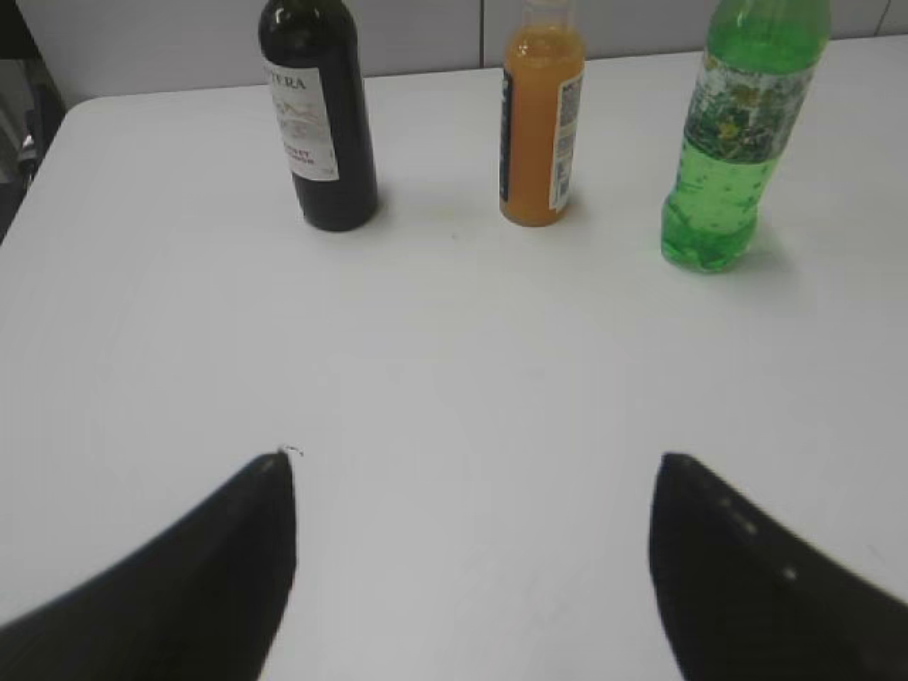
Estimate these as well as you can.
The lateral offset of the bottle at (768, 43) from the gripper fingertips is 15 cm right.
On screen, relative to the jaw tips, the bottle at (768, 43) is higher.
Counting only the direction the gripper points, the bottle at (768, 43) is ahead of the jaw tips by 27 cm.
